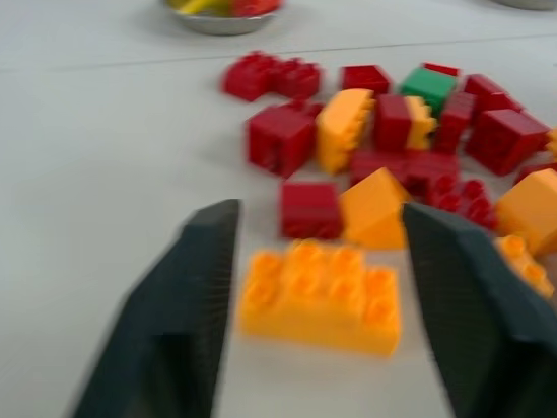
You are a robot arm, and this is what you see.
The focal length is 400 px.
If the photo is trimmed a little at a time from the bottom, which of the green block at column 427, row 85 or the orange brick at column 319, row 296 gets cut off first? Answer: the orange brick
If a robot used the green block at column 427, row 85's position as its estimate of where the orange brick at column 319, row 296 is, which way would that estimate be off in the image, left or right? Answer: right
Someone directly behind the camera, looking where it looks, wants to face the green block at column 427, row 85. Should they turn right or left? Answer: right
To stretch a string straight from the camera to one object, which needs the longer string, the orange brick at column 319, row 296 or the green block at column 427, row 85? Answer: the green block
